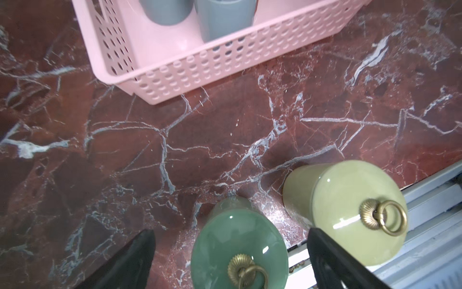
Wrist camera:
Q1. Lateral offset, tool tip to the pink basket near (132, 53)? I need it in inches.
A1. 5.7 inches left

Q2. What is the depth gap between the gripper fingertips and the pink basket, along the approach direction only? I need it in inches.
A2. 8.1 inches

Q3. Looking at the wrist feed, should the fingers be moved up or down to point at the pink basket?
A3. up

